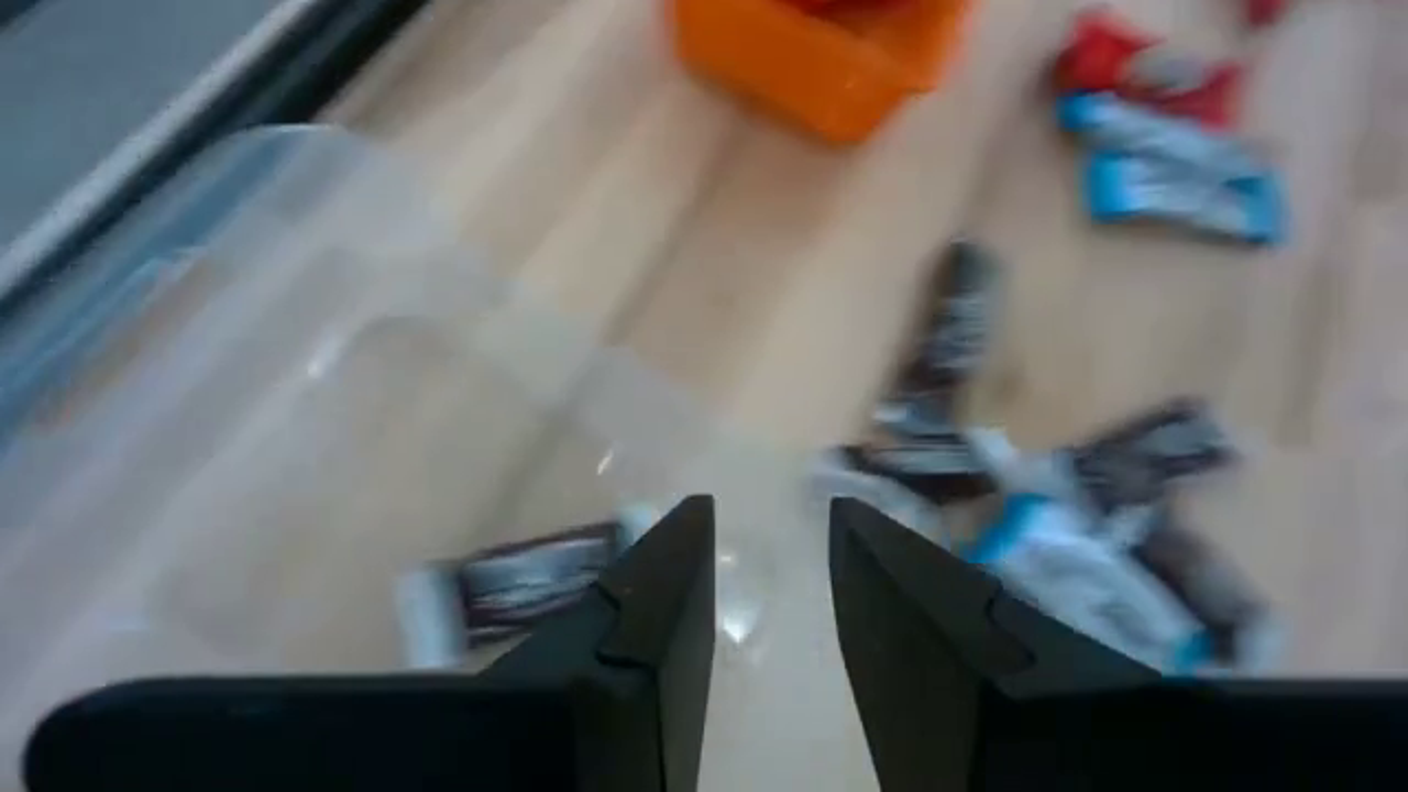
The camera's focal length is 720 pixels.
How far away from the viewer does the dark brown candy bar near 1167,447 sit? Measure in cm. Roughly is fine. 28 centimetres.
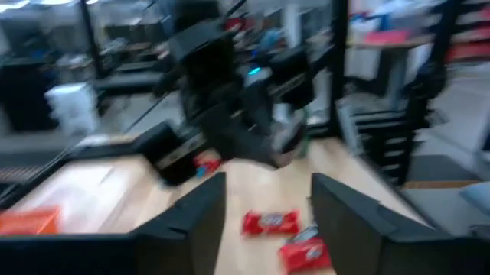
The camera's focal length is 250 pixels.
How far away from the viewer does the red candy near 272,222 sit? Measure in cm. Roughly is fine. 37 centimetres.
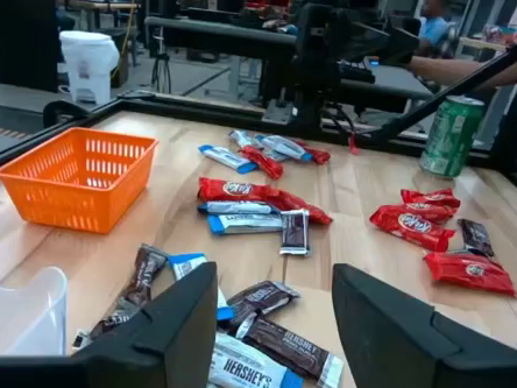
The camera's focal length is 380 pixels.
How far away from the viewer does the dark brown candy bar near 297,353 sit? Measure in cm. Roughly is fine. 26 centimetres.
